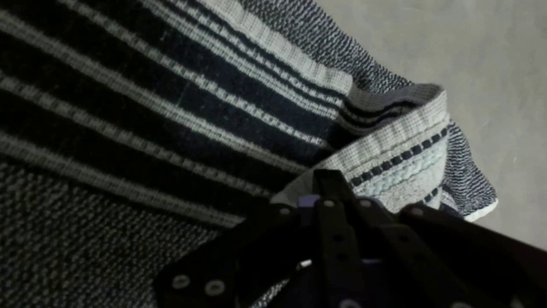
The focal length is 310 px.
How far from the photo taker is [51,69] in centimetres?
12.4

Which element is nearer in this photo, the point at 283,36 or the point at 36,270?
the point at 36,270

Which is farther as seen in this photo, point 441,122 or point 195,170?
point 441,122

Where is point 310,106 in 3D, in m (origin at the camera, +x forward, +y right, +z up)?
(0.188, 0.022, 0.030)

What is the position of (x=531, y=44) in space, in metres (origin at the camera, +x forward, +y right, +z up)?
(0.413, 0.338, 0.147)

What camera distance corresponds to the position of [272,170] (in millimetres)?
179

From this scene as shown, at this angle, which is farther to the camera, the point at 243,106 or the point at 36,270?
the point at 243,106

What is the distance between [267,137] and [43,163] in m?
0.102

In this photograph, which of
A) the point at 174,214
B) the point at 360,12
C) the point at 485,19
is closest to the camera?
the point at 174,214

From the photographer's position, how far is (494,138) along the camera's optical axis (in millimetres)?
355

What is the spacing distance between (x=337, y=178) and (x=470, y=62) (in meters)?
0.265

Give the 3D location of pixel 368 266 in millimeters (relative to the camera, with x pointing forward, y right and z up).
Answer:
(93, 28, -33)

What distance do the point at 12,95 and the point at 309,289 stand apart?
0.417 feet

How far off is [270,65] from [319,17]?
47mm

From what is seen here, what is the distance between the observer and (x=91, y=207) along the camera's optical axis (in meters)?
0.133

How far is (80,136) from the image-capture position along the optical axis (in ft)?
0.427

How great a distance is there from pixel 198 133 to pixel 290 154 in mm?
56

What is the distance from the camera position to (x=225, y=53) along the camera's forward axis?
15.9cm

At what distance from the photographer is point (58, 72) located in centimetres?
12.5

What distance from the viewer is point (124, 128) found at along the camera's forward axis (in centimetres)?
13.9

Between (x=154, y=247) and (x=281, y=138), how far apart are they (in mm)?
87

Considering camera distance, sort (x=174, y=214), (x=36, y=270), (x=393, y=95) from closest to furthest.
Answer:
1. (x=36, y=270)
2. (x=174, y=214)
3. (x=393, y=95)

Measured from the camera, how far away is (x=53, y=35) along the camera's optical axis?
0.124 meters
